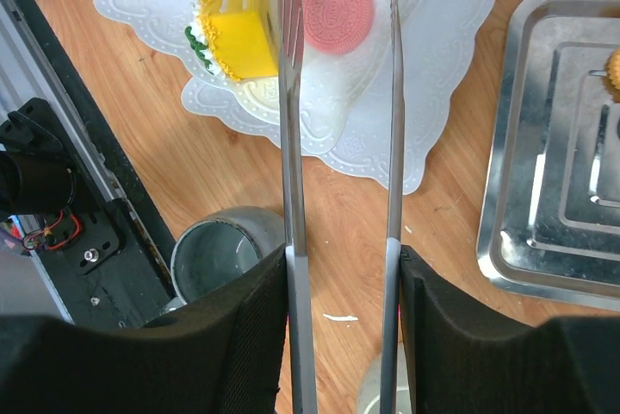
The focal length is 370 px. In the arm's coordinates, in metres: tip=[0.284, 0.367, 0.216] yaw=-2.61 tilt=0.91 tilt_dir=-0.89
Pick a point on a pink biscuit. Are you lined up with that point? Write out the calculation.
Pink biscuit: at (337, 21)
Spot straight below the gripper: (394, 232)
Offset right in the picture ≈ -0.018 m
Offset up in the picture ≈ 0.124 m
Picture right, in the arm's axes = (cos(yaw), sin(yaw)) = (cos(-2.61), sin(-2.61)) = (-0.862, -0.507)
Picture up, in the arm's axes = (-sin(yaw), cos(yaw)) = (0.507, -0.862)
Move = offset right × picture right + offset up × picture up = -0.018 × (-0.862, -0.507) + 0.124 × (0.507, -0.862) = (0.078, -0.098) m
Target = tip + move = (0.284, 0.367) + (0.078, -0.098) = (0.362, 0.269) m
Length of the move = √(0.078² + (-0.098)²) = 0.125 m
Lined up (within 0.02 m)? 0.125 ≥ 0.02, so no
